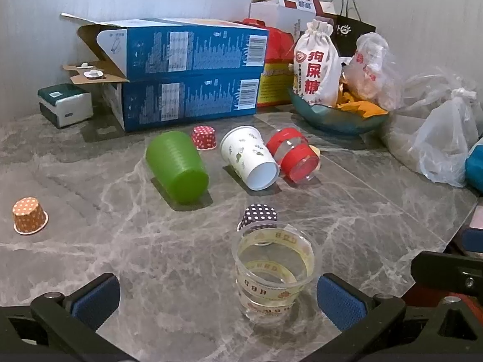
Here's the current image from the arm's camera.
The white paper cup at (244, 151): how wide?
About 0.055 meters across.
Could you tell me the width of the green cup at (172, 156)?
I'd say 0.063 meters.
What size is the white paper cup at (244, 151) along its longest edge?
Approximately 0.100 meters.
